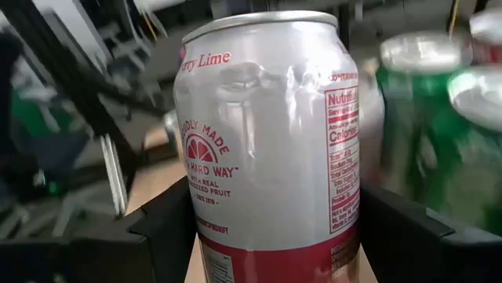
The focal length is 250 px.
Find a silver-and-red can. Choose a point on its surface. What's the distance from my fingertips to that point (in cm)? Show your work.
Where the fingertips would meet: pixel (280, 184), depth ≈ 10.9 cm
Silver-and-red can: pixel (270, 134), depth ≈ 6.9 cm
Ahead = object depth − fingertip depth = 6.9 − 10.9 = -4.0 cm
Right of the fingertips ≈ -0.7 cm
Down from the fingertips ≈ -2.0 cm
Total distance = √(ahead² + right² + down²) = √((-4.0)² + (-0.7)² + (-2.0)²) = 4.5 cm
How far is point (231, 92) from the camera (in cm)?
6.8
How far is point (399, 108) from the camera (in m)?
0.176
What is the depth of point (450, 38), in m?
0.184
